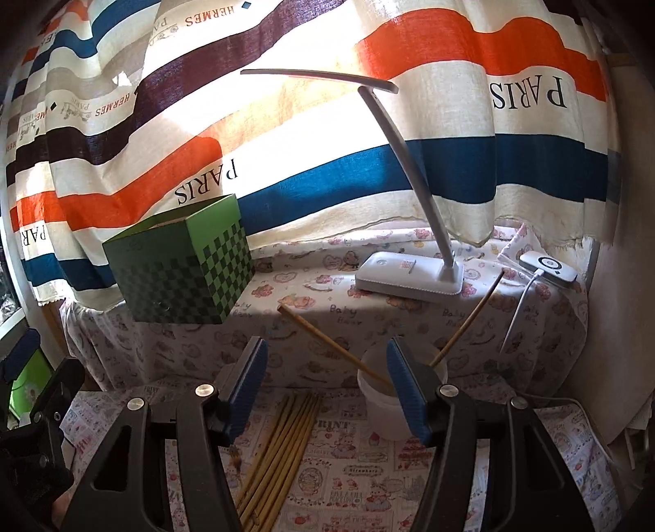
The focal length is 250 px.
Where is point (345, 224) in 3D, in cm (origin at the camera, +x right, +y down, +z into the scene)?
(2.6, -7.5, 35.6)

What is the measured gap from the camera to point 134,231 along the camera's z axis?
309 millimetres

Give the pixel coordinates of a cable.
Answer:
(522,302)

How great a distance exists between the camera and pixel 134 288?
27.0cm

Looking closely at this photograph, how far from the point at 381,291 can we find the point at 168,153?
35.0cm

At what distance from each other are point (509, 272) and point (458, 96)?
240mm

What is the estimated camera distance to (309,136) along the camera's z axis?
30.1 centimetres

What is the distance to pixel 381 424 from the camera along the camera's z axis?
0.248 meters

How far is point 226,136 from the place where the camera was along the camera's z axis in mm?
329

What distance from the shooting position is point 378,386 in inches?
9.62

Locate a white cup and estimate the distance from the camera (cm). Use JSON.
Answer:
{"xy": [382, 403], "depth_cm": 21.6}

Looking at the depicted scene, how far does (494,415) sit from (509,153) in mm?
299

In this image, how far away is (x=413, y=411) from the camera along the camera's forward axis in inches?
2.96

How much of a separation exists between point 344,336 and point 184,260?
20.6cm

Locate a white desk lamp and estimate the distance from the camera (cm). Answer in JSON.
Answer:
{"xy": [409, 273], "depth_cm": 28.6}

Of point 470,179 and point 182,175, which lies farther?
point 182,175

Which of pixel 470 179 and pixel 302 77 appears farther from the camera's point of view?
pixel 302 77

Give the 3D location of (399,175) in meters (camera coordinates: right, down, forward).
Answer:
(0.092, -0.129, 0.294)

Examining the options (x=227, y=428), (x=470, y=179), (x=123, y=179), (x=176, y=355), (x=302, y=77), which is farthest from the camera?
(x=176, y=355)

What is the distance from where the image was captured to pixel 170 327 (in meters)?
0.325
